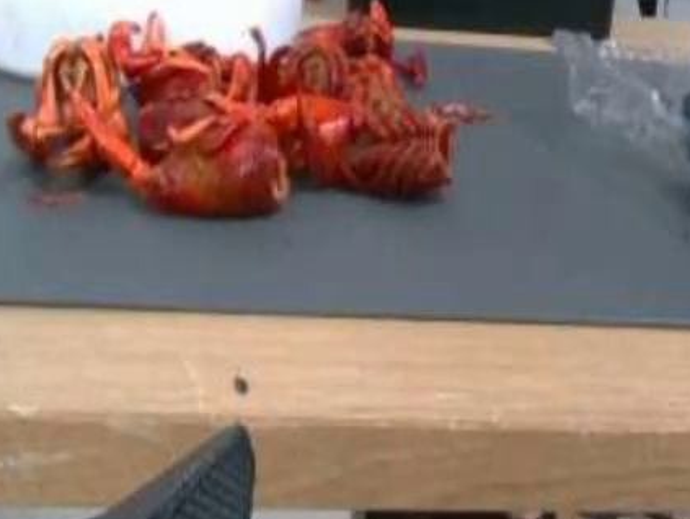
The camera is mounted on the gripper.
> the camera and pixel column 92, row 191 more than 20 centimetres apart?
yes
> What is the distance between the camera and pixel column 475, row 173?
Its depth is about 37.0 centimetres.
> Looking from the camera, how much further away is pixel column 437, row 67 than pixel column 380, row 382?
My estimate is 32.8 centimetres.
